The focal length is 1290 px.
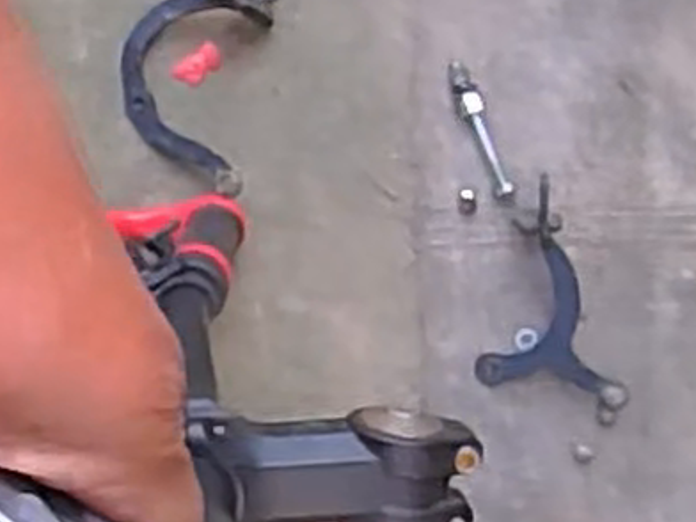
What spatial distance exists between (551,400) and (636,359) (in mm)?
54

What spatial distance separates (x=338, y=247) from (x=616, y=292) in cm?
15.4

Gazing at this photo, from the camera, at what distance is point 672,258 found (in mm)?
719

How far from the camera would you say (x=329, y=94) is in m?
0.72

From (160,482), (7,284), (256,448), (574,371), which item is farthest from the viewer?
(574,371)

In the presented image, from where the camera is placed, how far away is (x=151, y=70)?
0.71 m

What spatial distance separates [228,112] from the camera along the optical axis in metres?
0.71

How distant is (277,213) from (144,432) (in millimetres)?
450

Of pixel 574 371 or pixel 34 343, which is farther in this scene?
pixel 574 371

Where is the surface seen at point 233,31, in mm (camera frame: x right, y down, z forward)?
(-65, -130, 721)

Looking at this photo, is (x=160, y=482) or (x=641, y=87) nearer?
(x=160, y=482)

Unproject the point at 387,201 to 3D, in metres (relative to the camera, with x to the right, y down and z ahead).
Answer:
(0.022, -0.033, 0.717)

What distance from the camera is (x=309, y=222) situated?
28.03 inches

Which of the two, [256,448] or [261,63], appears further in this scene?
[261,63]

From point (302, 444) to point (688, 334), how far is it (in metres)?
0.35

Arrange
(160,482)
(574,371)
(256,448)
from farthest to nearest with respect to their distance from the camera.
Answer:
(574,371) → (256,448) → (160,482)

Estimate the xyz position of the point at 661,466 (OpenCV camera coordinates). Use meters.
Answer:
(0.167, 0.109, 0.707)

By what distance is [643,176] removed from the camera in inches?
28.64

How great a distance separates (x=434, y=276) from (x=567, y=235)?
0.253ft

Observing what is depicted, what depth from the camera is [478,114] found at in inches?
28.45

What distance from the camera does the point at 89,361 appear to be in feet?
0.83

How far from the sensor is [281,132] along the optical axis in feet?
2.35

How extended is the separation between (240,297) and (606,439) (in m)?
0.21
